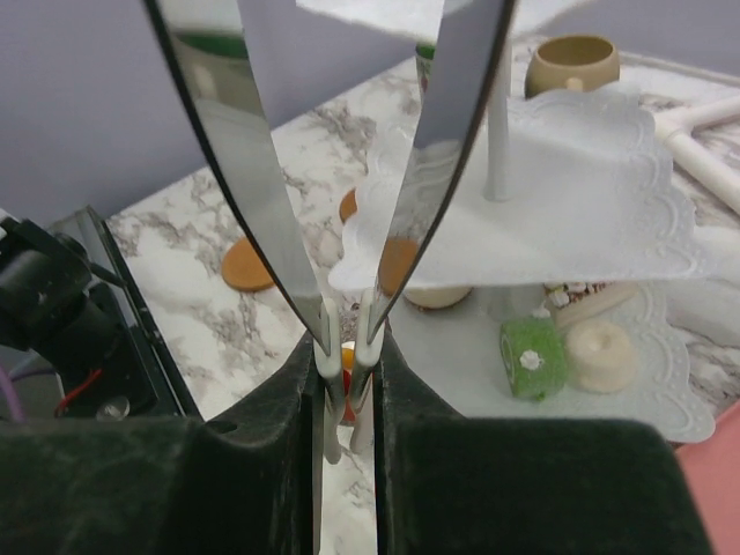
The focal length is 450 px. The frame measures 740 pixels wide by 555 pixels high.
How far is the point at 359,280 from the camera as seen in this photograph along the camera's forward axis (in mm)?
267

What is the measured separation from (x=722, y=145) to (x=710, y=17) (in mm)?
201

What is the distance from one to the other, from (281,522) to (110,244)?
1.994 feet

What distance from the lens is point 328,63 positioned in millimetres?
736

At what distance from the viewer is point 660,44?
619 millimetres

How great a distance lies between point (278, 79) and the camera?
27.57 inches

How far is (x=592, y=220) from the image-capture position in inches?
10.37

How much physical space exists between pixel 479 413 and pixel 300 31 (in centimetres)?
62.1

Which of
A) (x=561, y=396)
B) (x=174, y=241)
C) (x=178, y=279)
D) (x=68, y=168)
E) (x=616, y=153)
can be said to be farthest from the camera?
(x=68, y=168)

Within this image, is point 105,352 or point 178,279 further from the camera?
point 178,279

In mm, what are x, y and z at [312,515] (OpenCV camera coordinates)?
(-12, 46, 88)

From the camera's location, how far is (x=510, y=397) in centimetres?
34.1

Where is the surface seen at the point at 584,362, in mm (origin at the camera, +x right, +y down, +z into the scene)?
(151, 58, 323)

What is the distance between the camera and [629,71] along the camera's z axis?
621 millimetres

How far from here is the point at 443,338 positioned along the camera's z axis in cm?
39.0

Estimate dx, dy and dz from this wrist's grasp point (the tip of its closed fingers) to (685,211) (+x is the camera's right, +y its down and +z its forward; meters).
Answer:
(0.170, -0.056, 0.086)

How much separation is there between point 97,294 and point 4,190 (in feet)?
0.72

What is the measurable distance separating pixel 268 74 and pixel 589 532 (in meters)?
0.76

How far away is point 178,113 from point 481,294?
50.8 centimetres

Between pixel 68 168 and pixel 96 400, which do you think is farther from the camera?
pixel 68 168

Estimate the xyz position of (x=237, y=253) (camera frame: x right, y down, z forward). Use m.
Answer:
(-0.152, -0.030, 0.506)

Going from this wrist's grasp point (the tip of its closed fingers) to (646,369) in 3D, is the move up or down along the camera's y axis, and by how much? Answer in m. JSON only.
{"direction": "down", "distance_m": 0.045}

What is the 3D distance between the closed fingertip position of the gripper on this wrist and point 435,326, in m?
0.26

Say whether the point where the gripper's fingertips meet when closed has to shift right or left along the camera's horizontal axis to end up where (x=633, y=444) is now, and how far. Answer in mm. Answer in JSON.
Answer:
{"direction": "right", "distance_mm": 25}

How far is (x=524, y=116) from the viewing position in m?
0.33

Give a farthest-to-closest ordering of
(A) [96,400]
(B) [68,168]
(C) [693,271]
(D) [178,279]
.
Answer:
(B) [68,168], (D) [178,279], (A) [96,400], (C) [693,271]

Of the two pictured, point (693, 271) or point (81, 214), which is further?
point (81, 214)
